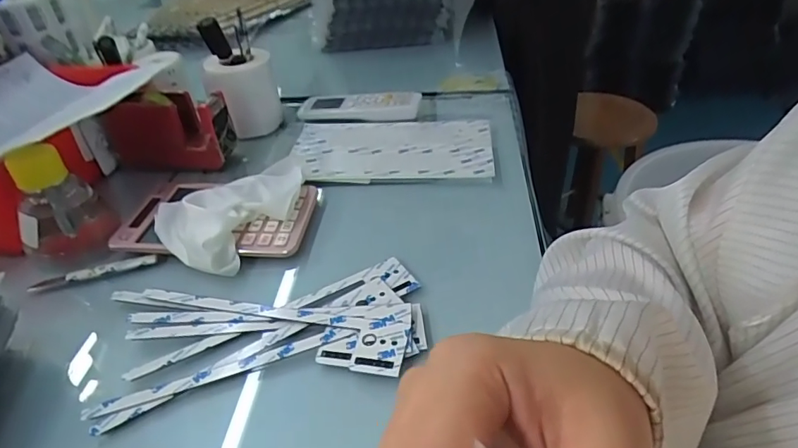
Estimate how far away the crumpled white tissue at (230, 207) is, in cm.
50.0
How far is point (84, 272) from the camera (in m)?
0.459
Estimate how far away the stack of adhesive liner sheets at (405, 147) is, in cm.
60.4
